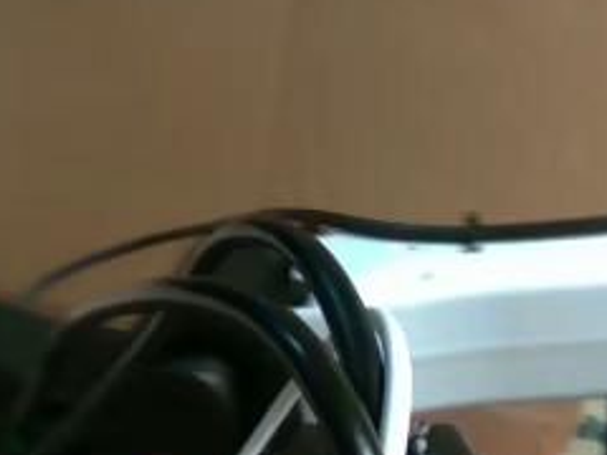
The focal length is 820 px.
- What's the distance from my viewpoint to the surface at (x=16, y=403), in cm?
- 30.4 cm
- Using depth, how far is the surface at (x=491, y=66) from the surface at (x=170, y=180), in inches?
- 14.3 in
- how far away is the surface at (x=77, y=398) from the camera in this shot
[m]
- 0.305 m
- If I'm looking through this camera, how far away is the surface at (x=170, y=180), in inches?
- 35.6 in
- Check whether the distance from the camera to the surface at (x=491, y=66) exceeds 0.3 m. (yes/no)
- yes
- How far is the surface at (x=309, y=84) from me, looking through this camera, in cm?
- 83.0 cm
